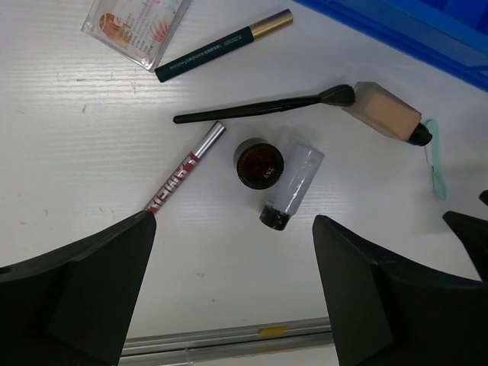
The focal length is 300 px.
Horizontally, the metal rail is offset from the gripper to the left.
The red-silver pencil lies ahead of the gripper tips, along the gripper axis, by 0.116 m.
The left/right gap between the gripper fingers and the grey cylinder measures 0.053 m to the right.
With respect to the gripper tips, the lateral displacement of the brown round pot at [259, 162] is 0.020 m to the right.
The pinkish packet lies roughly 0.196 m from the fingertips.
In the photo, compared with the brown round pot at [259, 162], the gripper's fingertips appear lower.
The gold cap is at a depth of 0.264 m.
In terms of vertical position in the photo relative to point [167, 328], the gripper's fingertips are further up.
